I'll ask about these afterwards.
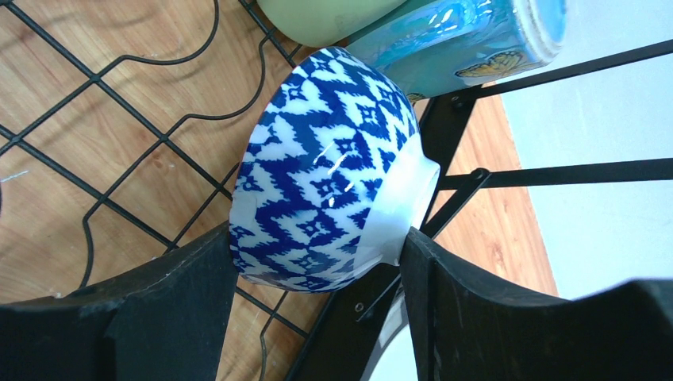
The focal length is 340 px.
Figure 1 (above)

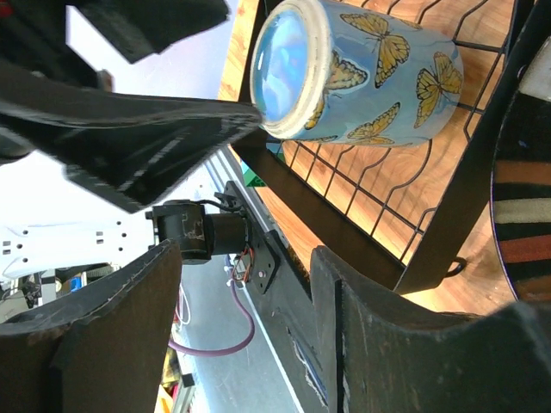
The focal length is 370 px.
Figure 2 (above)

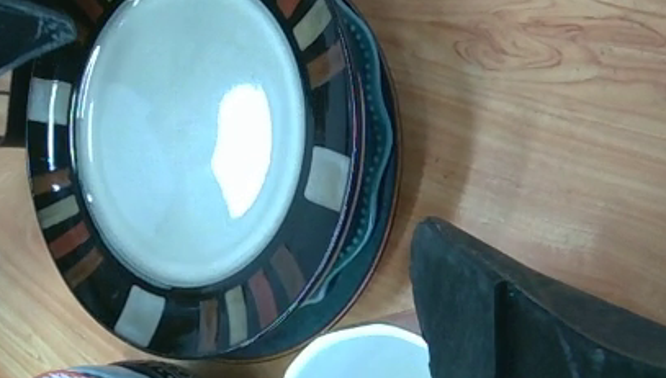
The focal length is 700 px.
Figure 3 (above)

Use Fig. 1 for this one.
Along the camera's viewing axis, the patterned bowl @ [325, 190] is 11.0 cm out.
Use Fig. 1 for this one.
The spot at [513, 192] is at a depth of 49.8 cm.
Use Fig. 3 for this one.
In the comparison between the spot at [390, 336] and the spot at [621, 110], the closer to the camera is the spot at [390, 336].
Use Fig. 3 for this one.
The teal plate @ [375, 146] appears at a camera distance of 29.5 cm.
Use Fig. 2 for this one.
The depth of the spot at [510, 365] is 3.5 cm.
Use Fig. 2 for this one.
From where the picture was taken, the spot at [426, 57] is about 22.1 cm away.
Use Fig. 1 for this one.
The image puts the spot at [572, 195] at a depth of 51.0 cm.
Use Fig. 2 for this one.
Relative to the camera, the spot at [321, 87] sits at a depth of 19.2 cm.
